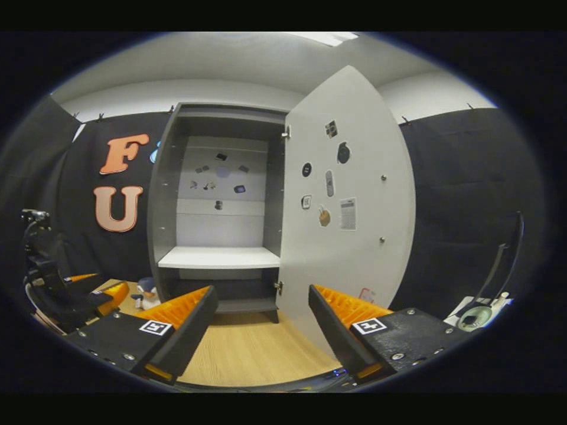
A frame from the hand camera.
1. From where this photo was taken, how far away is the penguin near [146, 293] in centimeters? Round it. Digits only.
46
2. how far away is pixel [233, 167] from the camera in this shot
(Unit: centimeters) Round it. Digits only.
82
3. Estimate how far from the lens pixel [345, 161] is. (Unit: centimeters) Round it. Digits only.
31
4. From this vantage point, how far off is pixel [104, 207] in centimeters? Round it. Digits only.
64
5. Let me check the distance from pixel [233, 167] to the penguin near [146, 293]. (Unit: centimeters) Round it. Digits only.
70
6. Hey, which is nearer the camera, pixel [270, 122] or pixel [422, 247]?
pixel [270, 122]
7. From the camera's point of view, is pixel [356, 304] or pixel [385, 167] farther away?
pixel [385, 167]
